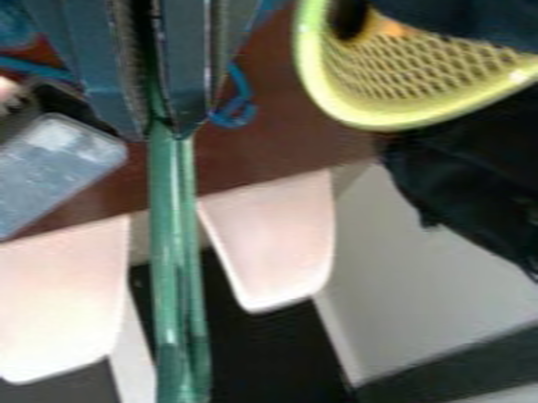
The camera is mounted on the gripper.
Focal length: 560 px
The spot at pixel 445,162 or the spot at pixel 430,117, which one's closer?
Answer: spot at pixel 430,117
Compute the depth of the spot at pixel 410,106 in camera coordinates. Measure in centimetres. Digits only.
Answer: 44.3
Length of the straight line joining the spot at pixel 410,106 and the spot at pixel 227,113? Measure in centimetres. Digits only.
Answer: 18.5
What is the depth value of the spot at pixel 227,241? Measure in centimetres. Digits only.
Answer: 109.9
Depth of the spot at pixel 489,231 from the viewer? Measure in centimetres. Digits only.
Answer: 72.5
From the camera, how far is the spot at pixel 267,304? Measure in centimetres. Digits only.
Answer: 116.2
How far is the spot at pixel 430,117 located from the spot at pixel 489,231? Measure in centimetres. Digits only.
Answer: 32.6
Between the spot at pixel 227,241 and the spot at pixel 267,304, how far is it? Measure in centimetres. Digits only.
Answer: 16.6
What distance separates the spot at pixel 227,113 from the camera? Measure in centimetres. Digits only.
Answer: 55.2
